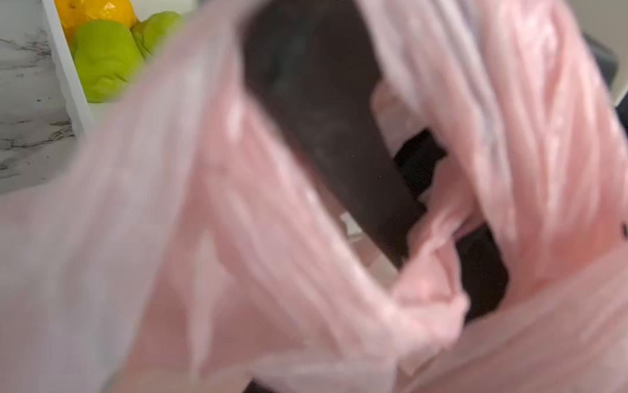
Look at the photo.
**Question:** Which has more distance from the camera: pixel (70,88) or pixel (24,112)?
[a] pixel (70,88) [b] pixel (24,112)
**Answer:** b

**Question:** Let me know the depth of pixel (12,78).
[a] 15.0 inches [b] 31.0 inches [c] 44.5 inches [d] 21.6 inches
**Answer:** a

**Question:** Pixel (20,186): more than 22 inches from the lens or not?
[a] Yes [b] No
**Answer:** b

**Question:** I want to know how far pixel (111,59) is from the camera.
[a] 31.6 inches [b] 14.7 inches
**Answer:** b

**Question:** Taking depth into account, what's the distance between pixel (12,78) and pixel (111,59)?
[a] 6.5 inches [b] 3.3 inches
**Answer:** b

